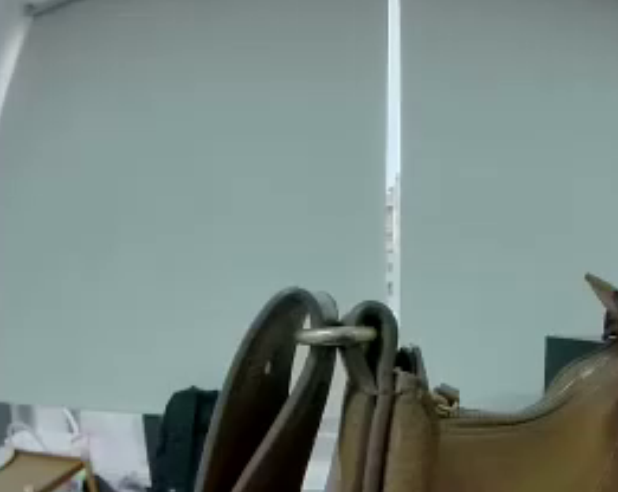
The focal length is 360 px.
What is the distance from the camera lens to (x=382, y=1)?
1.228m

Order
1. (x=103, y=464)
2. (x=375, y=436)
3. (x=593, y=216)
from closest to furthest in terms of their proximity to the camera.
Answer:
(x=375, y=436)
(x=593, y=216)
(x=103, y=464)

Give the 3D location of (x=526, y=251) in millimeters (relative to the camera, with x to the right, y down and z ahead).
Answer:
(676, -5, 996)

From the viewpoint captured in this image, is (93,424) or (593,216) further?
(93,424)

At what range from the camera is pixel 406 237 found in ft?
3.480

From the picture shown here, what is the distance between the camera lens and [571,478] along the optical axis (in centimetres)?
11.4

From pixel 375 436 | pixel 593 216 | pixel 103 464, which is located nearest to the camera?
pixel 375 436

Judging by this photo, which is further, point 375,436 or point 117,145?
point 117,145

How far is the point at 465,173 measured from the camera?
1068mm

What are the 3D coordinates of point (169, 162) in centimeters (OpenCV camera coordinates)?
(-47.4, -29.1, 123.8)

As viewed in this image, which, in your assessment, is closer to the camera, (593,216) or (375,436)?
(375,436)

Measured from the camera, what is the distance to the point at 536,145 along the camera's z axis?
1.053 meters

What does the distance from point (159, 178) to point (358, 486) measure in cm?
129.6

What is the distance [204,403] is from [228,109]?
0.954 meters

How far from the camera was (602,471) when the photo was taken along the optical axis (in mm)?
113

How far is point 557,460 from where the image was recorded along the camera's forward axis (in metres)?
0.118

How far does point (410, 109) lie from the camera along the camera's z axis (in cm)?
113.0

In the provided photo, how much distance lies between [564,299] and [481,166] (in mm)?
511

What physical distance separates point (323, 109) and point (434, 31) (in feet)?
1.619

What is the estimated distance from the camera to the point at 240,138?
1.216 meters

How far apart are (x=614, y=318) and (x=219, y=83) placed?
1353mm

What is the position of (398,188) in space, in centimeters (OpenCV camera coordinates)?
(27.2, -18.5, 109.4)

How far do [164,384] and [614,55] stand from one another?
2.080 m
